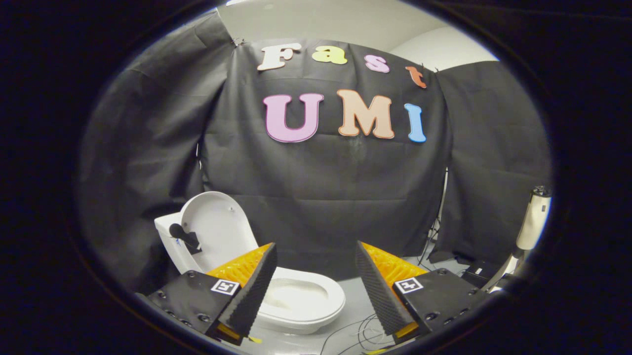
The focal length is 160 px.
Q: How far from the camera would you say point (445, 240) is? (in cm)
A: 94.7cm
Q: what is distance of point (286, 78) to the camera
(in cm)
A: 68.6cm
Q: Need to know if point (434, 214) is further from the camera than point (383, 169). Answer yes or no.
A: Yes
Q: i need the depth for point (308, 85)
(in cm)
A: 70.0cm
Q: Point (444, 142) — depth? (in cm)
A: 86.4cm
